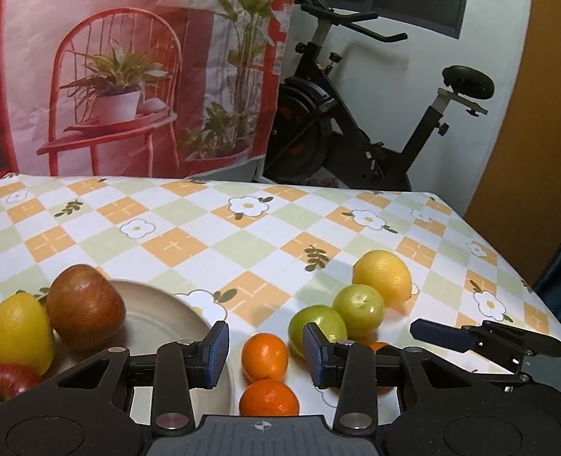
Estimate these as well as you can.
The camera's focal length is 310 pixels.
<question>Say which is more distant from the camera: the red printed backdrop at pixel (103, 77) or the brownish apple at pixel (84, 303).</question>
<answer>red printed backdrop</answer>
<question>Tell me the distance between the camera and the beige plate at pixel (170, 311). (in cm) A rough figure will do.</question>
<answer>23</answer>
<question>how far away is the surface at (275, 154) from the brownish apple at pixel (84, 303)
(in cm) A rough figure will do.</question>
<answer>135</answer>
